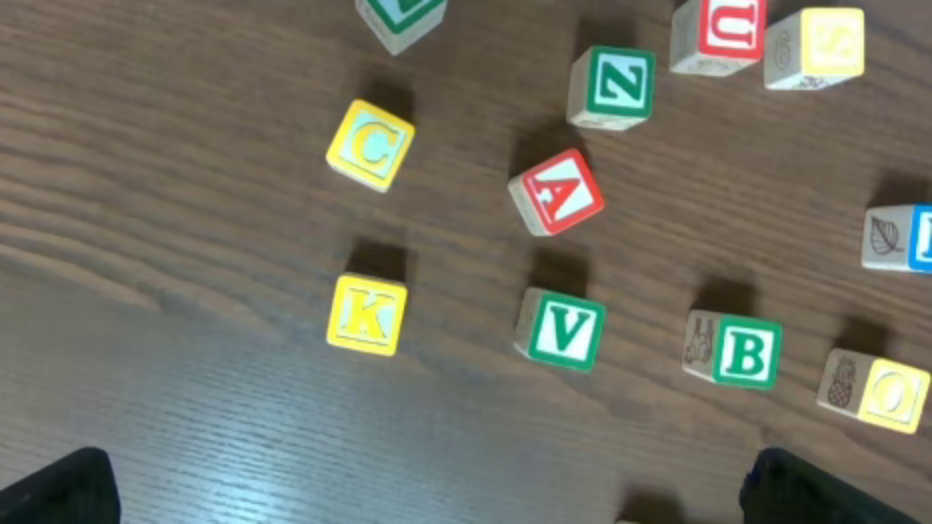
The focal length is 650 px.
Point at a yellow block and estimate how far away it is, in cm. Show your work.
Location: (373, 137)
Endpoints: (353, 179), (386, 113)
Apparent size = sqrt((386 - 353)^2 + (179 - 113)^2) = 74 px
Physical size ≈ 3.1 cm
Depth = focal length * physical size / apparent size = 650 * 3.1 / 74 = 27.2 cm
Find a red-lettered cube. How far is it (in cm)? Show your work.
Location: (721, 19)
Endpoints: (673, 32), (765, 32)
Apparent size = 765 - 673 = 92 px
Physical size ≈ 3.9 cm
Depth = focal length * physical size / apparent size = 650 * 3.9 / 92 = 27.6 cm
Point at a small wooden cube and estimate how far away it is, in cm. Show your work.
Location: (817, 37)
Endpoints: (815, 9), (815, 89)
Apparent size = 89 - 9 = 80 px
Physical size ≈ 3.5 cm
Depth = focal length * physical size / apparent size = 650 * 3.5 / 80 = 28.4 cm
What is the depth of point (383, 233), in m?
0.307
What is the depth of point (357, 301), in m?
0.277
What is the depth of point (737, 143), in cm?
31.9
